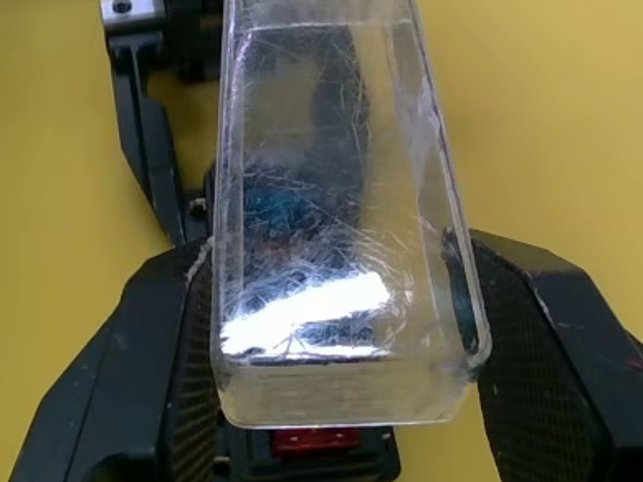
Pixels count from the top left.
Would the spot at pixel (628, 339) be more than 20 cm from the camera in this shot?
no

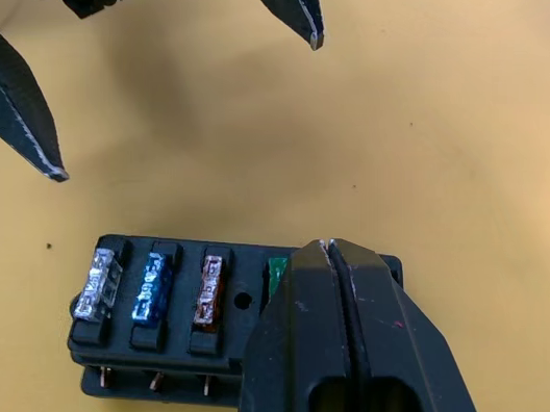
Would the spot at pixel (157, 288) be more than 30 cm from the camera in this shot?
no

